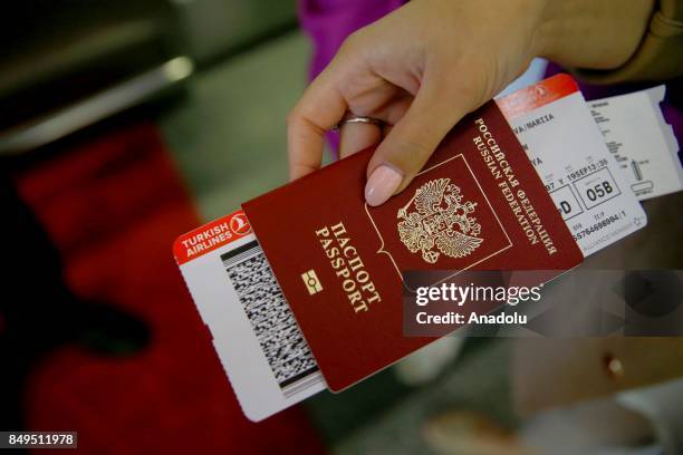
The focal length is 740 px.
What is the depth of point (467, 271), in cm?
32.8
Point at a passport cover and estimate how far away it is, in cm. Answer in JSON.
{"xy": [403, 235], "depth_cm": 32.6}
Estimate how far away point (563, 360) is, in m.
0.438
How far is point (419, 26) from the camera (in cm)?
33.2
